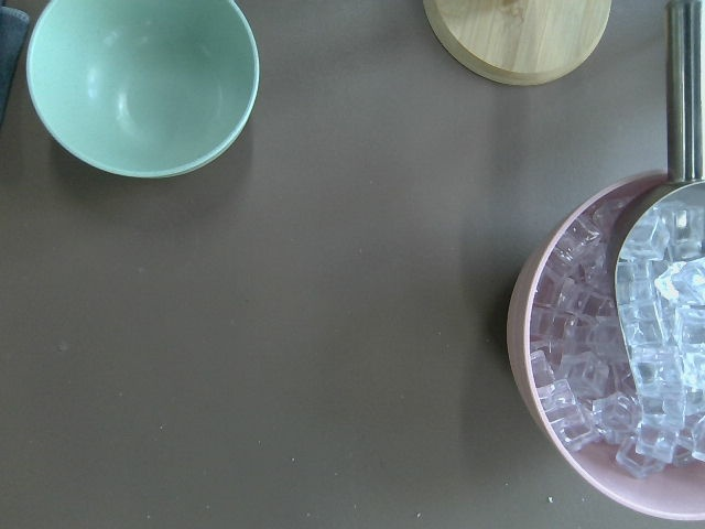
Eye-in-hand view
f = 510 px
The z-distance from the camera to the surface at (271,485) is 35.1 centimetres.
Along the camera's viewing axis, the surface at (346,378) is 36.2 centimetres out.
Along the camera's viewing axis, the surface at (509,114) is 39.0 centimetres out.
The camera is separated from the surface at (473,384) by 37.2 centimetres.
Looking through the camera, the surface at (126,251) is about 35.1 centimetres away.
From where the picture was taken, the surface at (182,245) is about 35.5 centimetres away.
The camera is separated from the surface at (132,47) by 34.5 centimetres.
